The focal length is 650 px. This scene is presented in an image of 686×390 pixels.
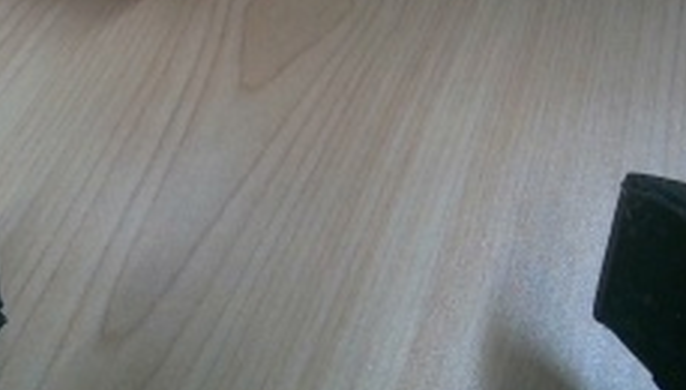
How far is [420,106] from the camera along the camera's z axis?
138 mm

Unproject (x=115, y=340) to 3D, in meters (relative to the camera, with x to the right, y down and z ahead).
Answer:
(-0.039, 0.025, 0.108)

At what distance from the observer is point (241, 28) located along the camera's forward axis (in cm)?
14.6

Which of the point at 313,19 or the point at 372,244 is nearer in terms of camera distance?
the point at 372,244

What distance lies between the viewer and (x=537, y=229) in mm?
125

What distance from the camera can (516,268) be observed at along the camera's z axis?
12.1 centimetres

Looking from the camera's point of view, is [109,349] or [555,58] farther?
[555,58]

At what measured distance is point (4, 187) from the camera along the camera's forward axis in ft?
0.40

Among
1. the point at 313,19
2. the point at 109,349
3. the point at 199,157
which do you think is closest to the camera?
the point at 109,349

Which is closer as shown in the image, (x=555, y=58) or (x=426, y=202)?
(x=426, y=202)

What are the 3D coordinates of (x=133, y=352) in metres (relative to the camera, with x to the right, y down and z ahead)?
(-0.036, 0.027, 0.107)

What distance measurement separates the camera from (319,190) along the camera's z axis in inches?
4.96

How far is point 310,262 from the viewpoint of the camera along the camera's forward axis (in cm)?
11.8

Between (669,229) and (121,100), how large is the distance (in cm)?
10.2

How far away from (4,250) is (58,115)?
0.03 metres

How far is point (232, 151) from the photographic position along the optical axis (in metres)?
0.13

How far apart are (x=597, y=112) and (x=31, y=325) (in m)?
0.12

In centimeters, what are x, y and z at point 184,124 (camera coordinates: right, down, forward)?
(-3.3, -1.5, 13.2)

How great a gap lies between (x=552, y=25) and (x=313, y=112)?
2.29 inches

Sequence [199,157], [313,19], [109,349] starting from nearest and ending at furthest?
[109,349]
[199,157]
[313,19]

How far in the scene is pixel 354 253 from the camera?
12.0cm
